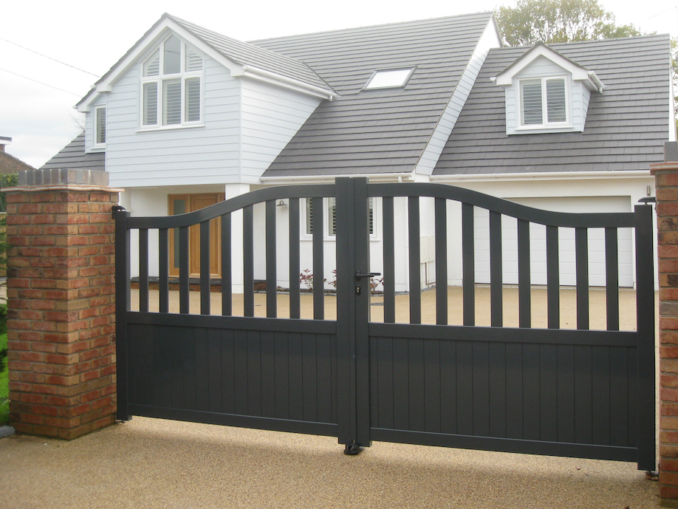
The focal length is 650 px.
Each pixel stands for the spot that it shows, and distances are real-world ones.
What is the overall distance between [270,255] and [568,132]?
39.2 feet

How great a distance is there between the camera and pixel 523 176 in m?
13.9

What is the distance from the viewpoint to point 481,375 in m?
4.03

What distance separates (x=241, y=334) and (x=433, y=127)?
10698 millimetres

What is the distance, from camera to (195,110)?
48.6ft

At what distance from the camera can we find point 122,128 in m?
15.5

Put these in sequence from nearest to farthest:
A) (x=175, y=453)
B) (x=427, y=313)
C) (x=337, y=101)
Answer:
1. (x=175, y=453)
2. (x=427, y=313)
3. (x=337, y=101)

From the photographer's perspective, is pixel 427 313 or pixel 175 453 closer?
pixel 175 453

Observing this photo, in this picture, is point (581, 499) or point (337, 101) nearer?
point (581, 499)

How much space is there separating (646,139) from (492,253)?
11.3m

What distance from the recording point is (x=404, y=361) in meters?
4.19

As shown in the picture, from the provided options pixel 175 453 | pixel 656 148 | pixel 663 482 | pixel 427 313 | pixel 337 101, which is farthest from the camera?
pixel 337 101

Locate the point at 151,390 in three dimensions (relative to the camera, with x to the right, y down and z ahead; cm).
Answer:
(-139, 101, 486)

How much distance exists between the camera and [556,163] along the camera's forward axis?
13952mm

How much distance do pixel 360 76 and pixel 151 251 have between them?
706 centimetres

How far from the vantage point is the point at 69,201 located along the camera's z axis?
4.62m

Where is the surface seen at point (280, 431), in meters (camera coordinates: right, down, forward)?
(-0.41, 1.23, 4.54)

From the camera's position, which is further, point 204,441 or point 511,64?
point 511,64

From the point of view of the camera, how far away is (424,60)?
16834 millimetres

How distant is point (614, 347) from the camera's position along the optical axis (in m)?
3.80

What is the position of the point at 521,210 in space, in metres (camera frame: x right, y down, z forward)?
(1.12, -0.27, 4.00)

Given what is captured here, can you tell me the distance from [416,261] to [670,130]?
13.8m

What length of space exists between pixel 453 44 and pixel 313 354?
47.4 feet
